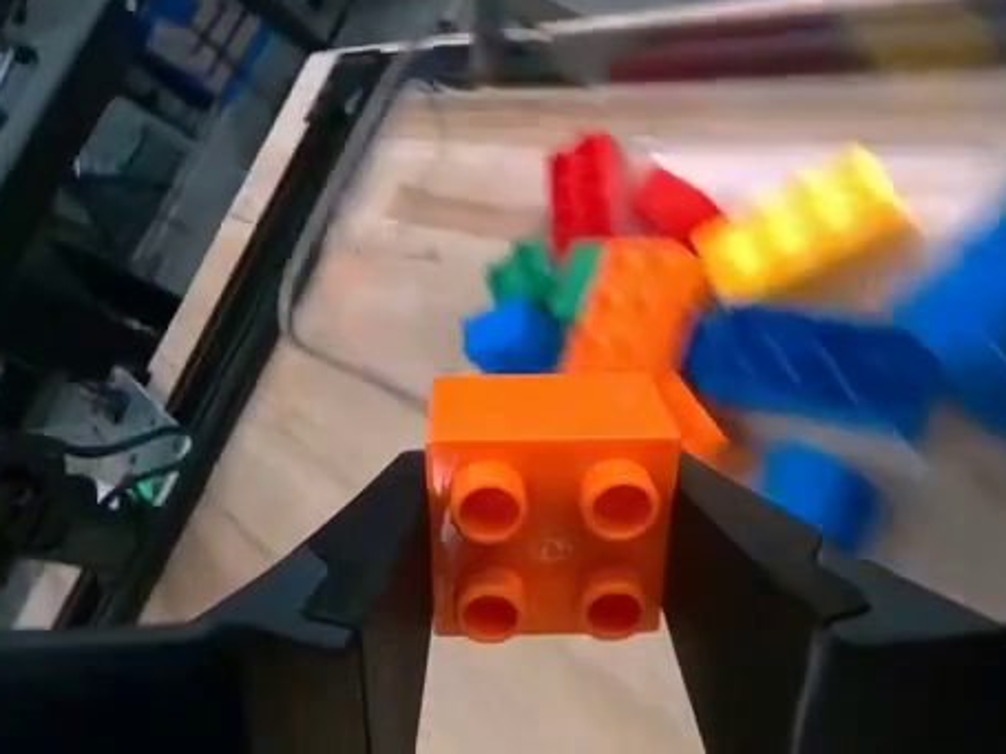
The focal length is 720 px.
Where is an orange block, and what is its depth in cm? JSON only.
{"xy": [553, 445], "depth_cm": 8.7}
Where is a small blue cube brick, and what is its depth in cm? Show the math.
Location: (814, 487)
Endpoints: (766, 451), (875, 531)
Span in the image = √((875 - 766)² + (531 - 451)²) = 135 px
Actual span ≈ 3.9 cm
Distance from the camera = focal length · actual span / span in the image = 720 · 3.9 / 135 = 20.8 cm
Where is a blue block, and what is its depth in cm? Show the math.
Location: (774, 359)
Endpoints: (689, 346), (940, 388)
Span in the image = √((940 - 689)² + (388 - 346)²) = 254 px
Actual span ≈ 7.7 cm
Distance from the camera = focal length · actual span / span in the image = 720 · 7.7 / 254 = 21.8 cm
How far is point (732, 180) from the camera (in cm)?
29.9
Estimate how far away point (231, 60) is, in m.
3.264
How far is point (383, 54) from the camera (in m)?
0.519
